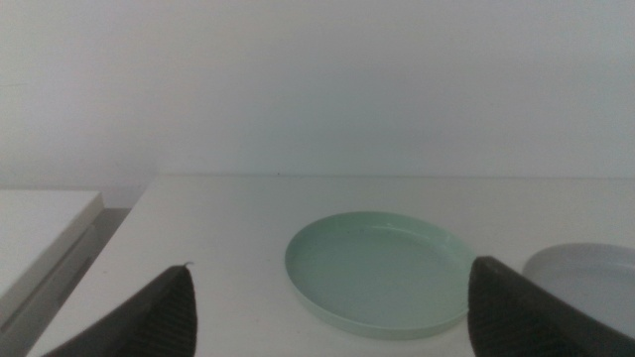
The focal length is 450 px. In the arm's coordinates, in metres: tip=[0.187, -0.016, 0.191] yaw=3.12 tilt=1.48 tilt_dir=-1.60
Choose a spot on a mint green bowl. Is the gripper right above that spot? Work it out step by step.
Mint green bowl: at (378, 266)
Where the gripper would land: below the picture
Gap right in the picture ≈ 0.068 m
Gap up in the picture ≈ 0.270 m
Picture right, in the arm's axes = (cos(yaw), sin(yaw)) = (cos(3.12), sin(3.12)) = (-1.000, 0.022)
Picture up, in the arm's axes = (-sin(yaw), cos(yaw)) = (-0.022, -1.000)
Move = gap right · picture right + gap up · picture up = 0.068 · (-1.000, 0.022) + 0.270 · (-0.022, -1.000) = (-0.074, -0.269) m
Target = tip + move = (0.187, -0.016) + (-0.074, -0.269) = (0.113, -0.285) m
Length of the move = √((-0.074)² + (-0.269)²) = 0.279 m
Lined up (within 0.02 m)? 0.279 ≥ 0.02, so no
